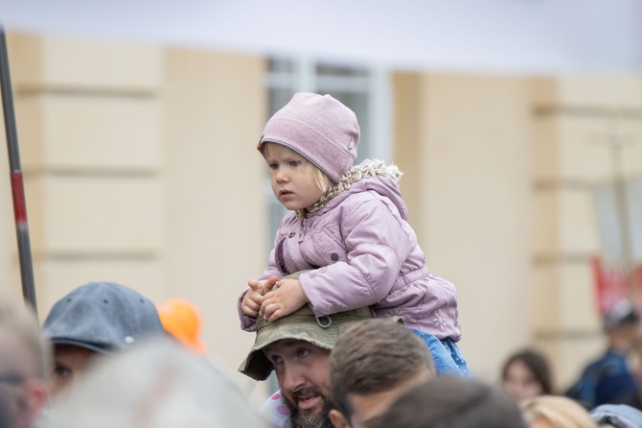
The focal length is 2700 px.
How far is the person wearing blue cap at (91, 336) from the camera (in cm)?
644.1
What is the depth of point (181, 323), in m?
11.570
